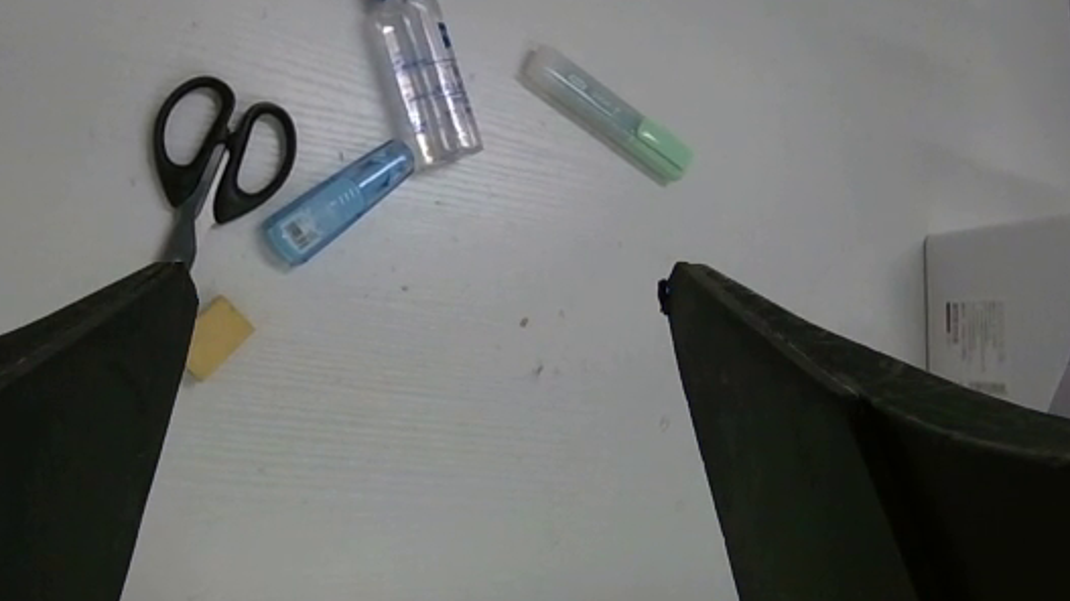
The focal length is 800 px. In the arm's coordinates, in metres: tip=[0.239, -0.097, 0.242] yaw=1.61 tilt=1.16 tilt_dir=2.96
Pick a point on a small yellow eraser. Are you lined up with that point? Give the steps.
Small yellow eraser: at (222, 327)
Where the gripper would land if lowered straight down: (225, 332)
Error right in the image ≈ -0.002 m
Error up in the image ≈ 0.002 m
Image right, in the arm's axes = (cos(yaw), sin(yaw)) = (cos(1.61), sin(1.61)) = (-0.039, 0.999)
Image up, in the arm's axes = (-sin(yaw), cos(yaw)) = (-0.999, -0.039)
Move = error right * image right + error up * image up = -0.002 * (-0.039, 0.999) + 0.002 * (-0.999, -0.039) = (-0.002, -0.002) m
Target = tip + move = (0.239, -0.097) + (-0.002, -0.002) = (0.237, -0.099) m
Length of the move = sqrt((-0.002)^2 + (-0.002)^2) = 0.003 m
Lined up (within 0.02 m)? 0.003 < 0.02, so yes
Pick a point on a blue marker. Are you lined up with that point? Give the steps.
Blue marker: at (299, 230)
Where the gripper would land if lowered straight down: (225, 332)
Error right in the image ≈ 0.030 m
Error up in the image ≈ 0.047 m
Image right, in the arm's axes = (cos(yaw), sin(yaw)) = (cos(1.61), sin(1.61)) = (-0.039, 0.999)
Image up, in the arm's axes = (-sin(yaw), cos(yaw)) = (-0.999, -0.039)
Move = error right * image right + error up * image up = 0.030 * (-0.039, 0.999) + 0.047 * (-0.999, -0.039) = (-0.048, 0.028) m
Target = tip + move = (0.239, -0.097) + (-0.048, 0.028) = (0.191, -0.069) m
Length of the move = sqrt((-0.048)^2 + 0.028^2) = 0.056 m
Lined up (within 0.02 m)? 0.056 >= 0.02, so no
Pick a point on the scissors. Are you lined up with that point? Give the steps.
Scissors: at (185, 181)
Where the gripper would land if lowered straight down: (225, 332)
Error right in the image ≈ -0.020 m
Error up in the image ≈ 0.066 m
Image right, in the arm's axes = (cos(yaw), sin(yaw)) = (cos(1.61), sin(1.61)) = (-0.039, 0.999)
Image up, in the arm's axes = (-sin(yaw), cos(yaw)) = (-0.999, -0.039)
Move = error right * image right + error up * image up = -0.020 * (-0.039, 0.999) + 0.066 * (-0.999, -0.039) = (-0.065, -0.023) m
Target = tip + move = (0.239, -0.097) + (-0.065, -0.023) = (0.174, -0.120) m
Length of the move = sqrt((-0.065)^2 + (-0.023)^2) = 0.069 m
Lined up (within 0.02 m)? 0.069 >= 0.02, so no
